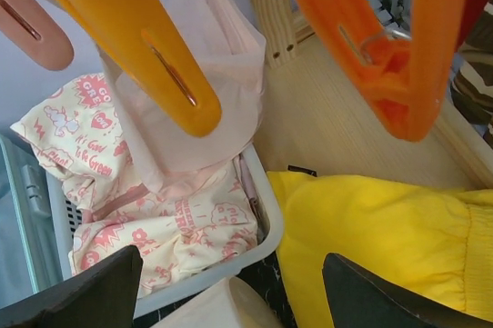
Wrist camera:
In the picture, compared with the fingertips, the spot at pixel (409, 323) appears lower.
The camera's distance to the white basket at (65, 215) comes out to 0.455 m.
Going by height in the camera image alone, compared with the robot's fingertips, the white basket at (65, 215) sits higher.
